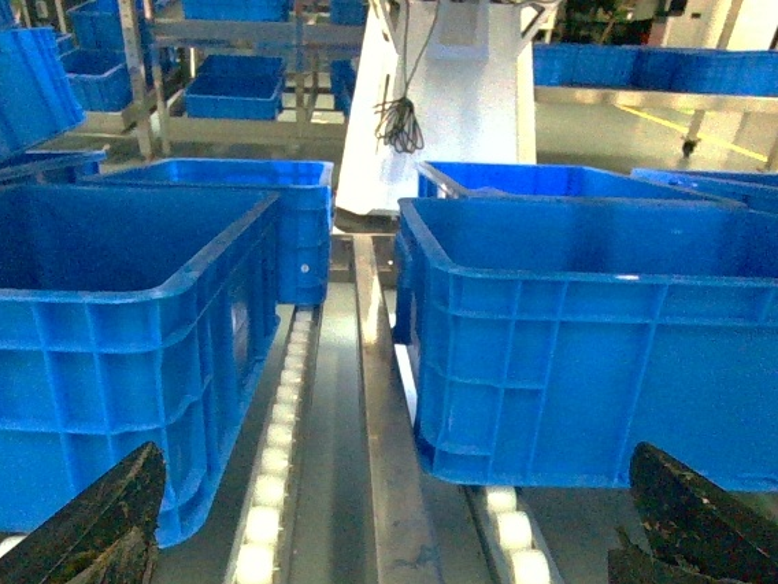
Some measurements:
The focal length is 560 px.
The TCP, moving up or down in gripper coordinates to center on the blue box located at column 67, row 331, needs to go 0.064 meters down.
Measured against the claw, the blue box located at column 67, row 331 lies left.
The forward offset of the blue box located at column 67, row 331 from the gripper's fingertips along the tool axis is 0.162 meters.
